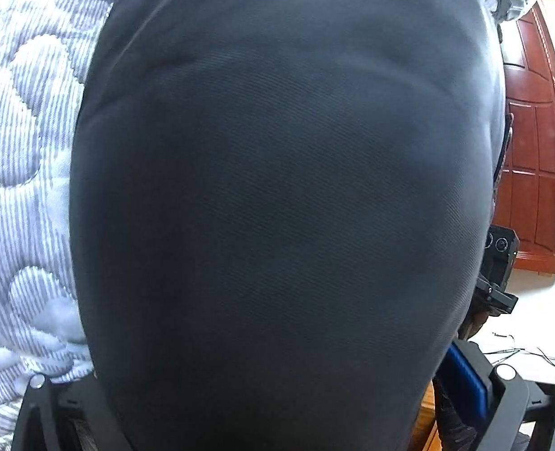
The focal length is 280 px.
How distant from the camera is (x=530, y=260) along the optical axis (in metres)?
0.768

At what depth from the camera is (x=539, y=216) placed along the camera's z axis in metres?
0.802

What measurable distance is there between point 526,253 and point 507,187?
1.010ft

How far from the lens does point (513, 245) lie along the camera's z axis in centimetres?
24.3

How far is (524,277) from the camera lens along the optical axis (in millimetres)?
849

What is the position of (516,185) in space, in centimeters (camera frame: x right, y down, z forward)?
(104.2, -19.7, 87.0)

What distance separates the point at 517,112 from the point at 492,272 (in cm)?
113.8

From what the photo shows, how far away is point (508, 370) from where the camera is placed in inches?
2.13

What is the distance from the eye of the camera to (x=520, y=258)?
80.4 cm

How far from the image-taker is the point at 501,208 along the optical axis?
36.53 inches

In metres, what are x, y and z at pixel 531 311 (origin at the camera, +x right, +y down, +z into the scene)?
(1.191, 0.399, 0.834)

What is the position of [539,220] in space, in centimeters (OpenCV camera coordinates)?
(114.5, -4.0, 80.0)

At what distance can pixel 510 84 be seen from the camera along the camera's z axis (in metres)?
0.800

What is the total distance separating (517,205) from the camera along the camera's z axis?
0.876 metres

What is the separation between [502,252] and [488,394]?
11.54 inches
